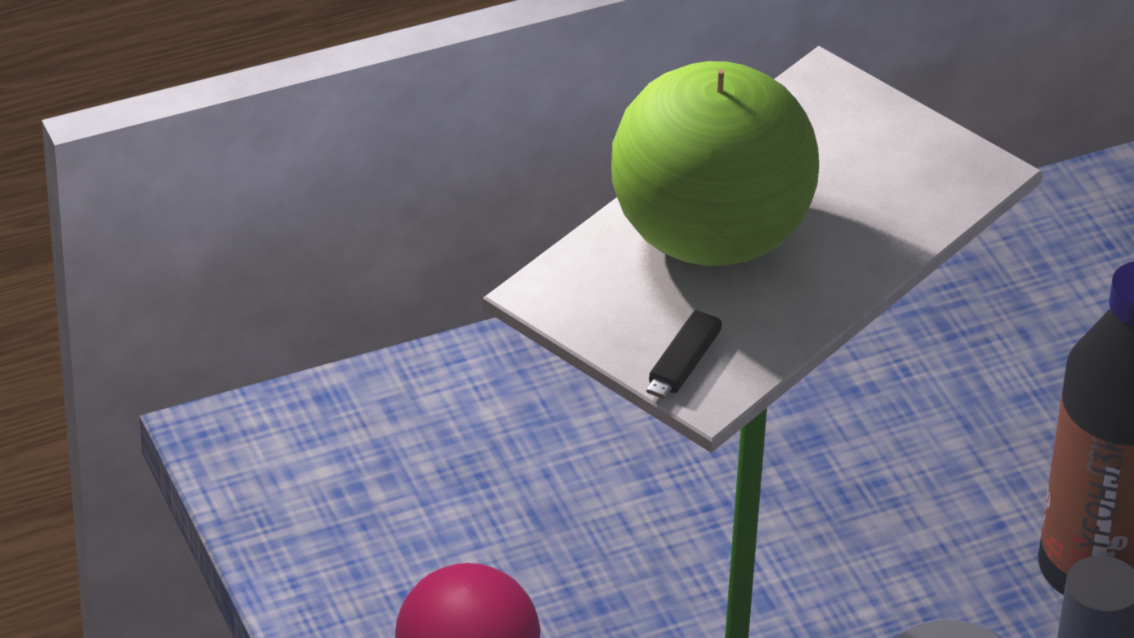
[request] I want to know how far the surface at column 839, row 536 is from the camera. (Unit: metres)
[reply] Its depth is about 2.04 m.
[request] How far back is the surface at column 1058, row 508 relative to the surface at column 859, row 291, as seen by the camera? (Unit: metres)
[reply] Around 0.28 m deeper.
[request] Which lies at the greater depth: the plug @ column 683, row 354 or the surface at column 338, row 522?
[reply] the surface at column 338, row 522
